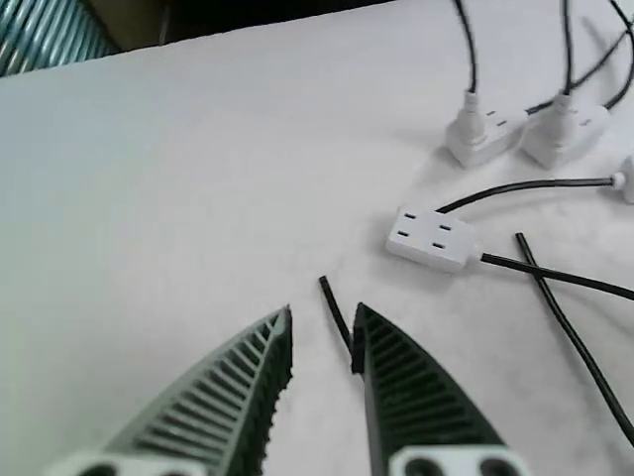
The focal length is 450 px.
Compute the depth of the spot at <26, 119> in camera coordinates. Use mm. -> about 366 mm
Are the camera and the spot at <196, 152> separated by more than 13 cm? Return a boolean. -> true
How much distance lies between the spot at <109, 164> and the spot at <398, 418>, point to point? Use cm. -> about 29.8 cm
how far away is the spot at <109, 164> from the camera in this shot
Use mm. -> about 324 mm
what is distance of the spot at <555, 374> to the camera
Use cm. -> about 22.3 cm
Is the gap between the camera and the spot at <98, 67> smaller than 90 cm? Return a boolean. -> true
